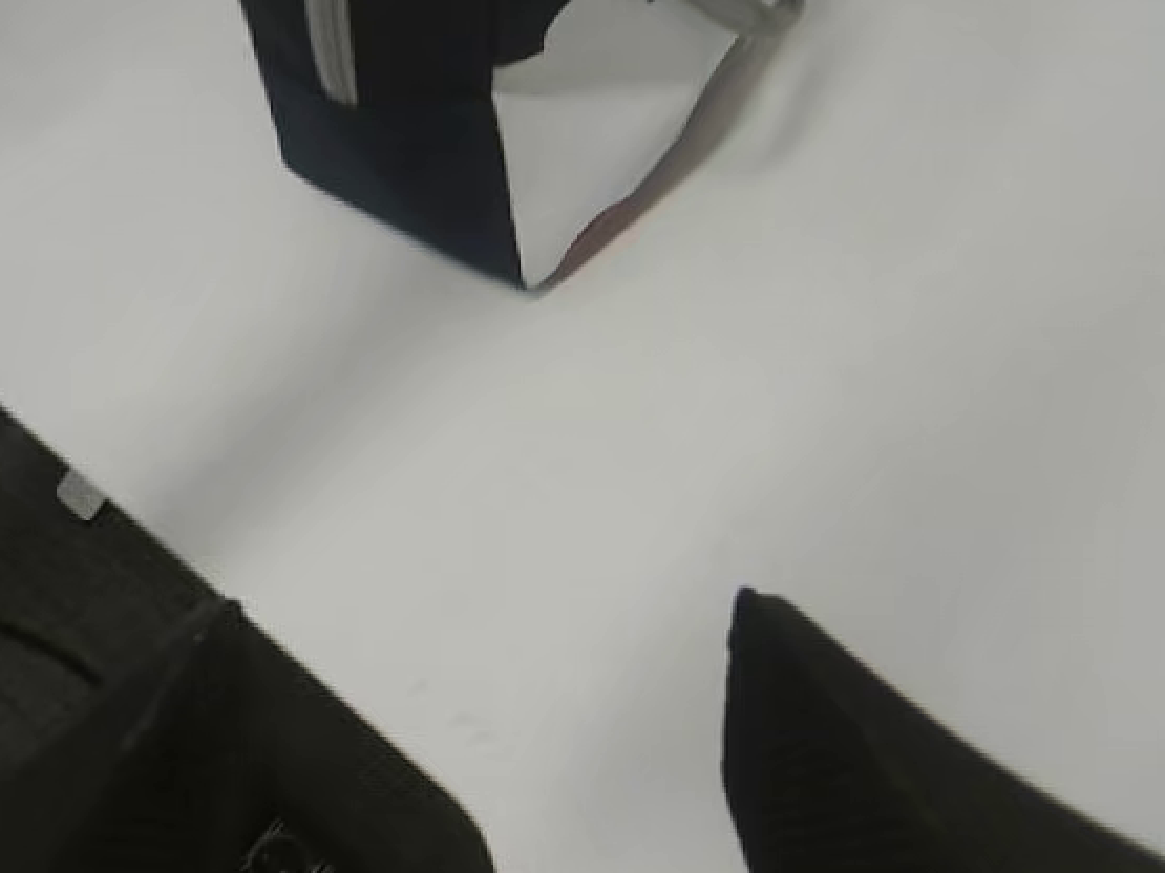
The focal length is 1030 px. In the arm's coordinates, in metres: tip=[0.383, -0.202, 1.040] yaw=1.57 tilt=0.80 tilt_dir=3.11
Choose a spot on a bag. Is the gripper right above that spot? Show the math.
Bag: at (412, 139)
Going straight down, the gripper lands at: (447, 800)
Offset right in the picture ≈ -0.017 m
Offset up in the picture ≈ 0.246 m
Picture right, in the arm's axes = (cos(yaw), sin(yaw)) = (cos(1.57), sin(1.57)) = (0.001, 1.000)
Picture up, in the arm's axes = (-sin(yaw), cos(yaw)) = (-1.000, 0.001)
Move = offset right × picture right + offset up × picture up = -0.017 × (0.001, 1.000) + 0.246 × (-1.000, 0.001) = (-0.246, -0.017) m
Target = tip + move = (0.383, -0.202) + (-0.246, -0.017) = (0.137, -0.219) m
Distance to move = √((-0.246)² + (-0.017)²) = 0.247 m
Lined up (within 0.02 m)? 0.247 ≥ 0.02, so no
